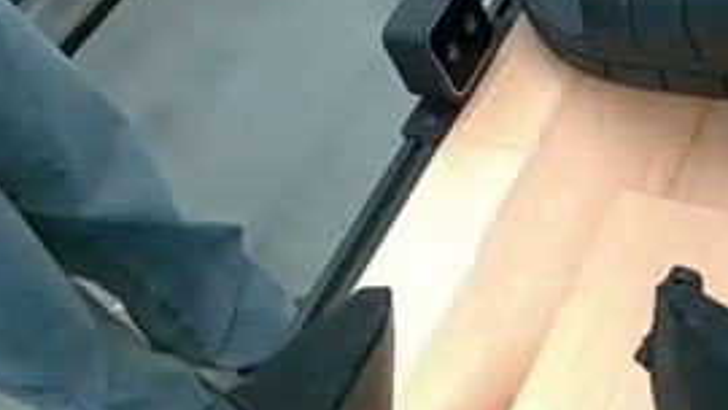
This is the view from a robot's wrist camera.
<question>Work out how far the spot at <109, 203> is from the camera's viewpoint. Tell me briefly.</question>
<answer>41.4 inches or so.</answer>
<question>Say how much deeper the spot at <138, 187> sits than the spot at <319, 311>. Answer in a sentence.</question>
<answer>It's 27.2 inches deeper.</answer>
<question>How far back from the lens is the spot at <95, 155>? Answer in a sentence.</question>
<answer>It's roughly 40.5 inches from the lens.</answer>
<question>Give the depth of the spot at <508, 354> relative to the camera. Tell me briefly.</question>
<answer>About 13.8 inches.</answer>
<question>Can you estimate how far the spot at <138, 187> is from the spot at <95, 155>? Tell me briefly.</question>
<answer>Roughly 3.1 inches in a straight line.</answer>
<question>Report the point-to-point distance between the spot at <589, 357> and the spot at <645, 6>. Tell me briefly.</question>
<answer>Around 5.7 inches.</answer>
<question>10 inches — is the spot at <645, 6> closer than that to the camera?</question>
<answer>No</answer>
